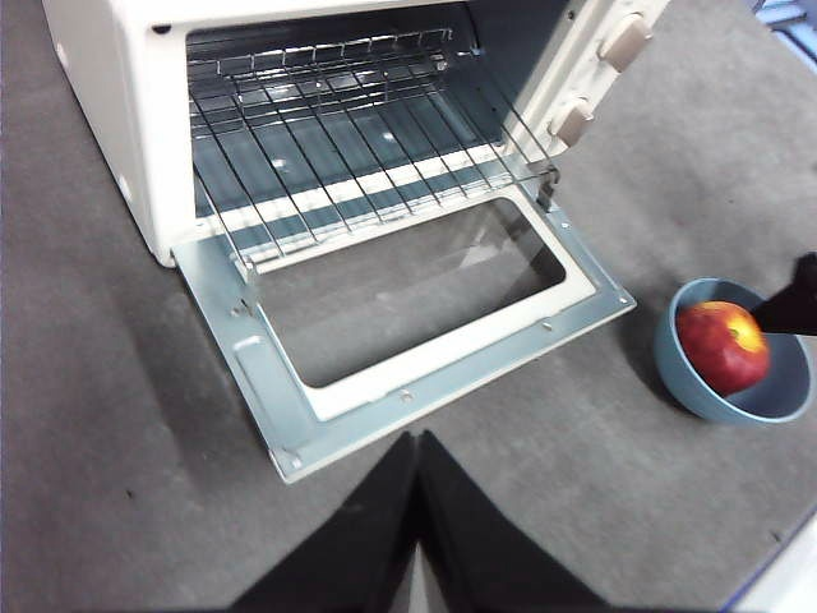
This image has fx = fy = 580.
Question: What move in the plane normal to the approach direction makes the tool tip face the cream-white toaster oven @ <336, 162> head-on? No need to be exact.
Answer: left 68 mm and up 16 mm

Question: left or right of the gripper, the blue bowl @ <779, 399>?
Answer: right

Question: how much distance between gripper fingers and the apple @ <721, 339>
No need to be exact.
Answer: about 370 mm

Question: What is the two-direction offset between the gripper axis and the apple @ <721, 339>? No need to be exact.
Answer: right 218 mm and down 98 mm

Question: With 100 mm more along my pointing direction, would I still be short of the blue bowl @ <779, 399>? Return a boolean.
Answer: true

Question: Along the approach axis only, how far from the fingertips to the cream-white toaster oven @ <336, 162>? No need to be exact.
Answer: about 379 mm

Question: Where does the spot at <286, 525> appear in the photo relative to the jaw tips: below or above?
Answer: below

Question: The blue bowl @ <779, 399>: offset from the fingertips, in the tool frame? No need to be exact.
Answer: right 273 mm, down 150 mm and forward 286 mm

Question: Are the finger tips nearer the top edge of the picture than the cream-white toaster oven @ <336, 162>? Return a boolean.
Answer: false

